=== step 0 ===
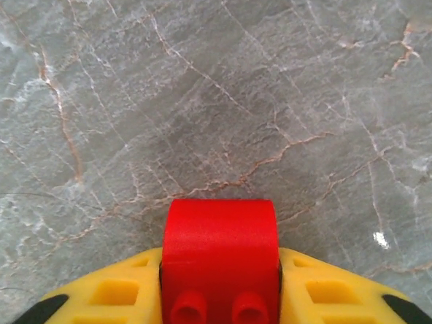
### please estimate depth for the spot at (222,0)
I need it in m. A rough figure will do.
0.08 meters

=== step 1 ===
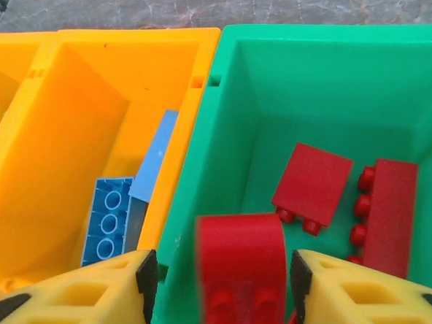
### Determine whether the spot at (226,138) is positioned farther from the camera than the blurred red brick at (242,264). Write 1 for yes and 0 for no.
1

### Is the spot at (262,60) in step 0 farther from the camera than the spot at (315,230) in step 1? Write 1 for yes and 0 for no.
0

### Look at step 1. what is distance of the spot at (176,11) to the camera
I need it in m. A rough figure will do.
0.28 meters

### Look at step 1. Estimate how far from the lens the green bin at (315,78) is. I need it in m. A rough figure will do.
0.15 meters

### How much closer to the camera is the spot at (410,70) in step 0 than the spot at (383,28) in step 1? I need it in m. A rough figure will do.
0.04 meters

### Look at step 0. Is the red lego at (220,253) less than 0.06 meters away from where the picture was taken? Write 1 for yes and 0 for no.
0

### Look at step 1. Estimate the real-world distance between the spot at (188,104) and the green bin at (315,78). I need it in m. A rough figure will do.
0.07 meters

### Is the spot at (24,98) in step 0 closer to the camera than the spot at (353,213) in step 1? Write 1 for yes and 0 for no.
1

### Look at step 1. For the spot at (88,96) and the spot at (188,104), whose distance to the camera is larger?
the spot at (88,96)

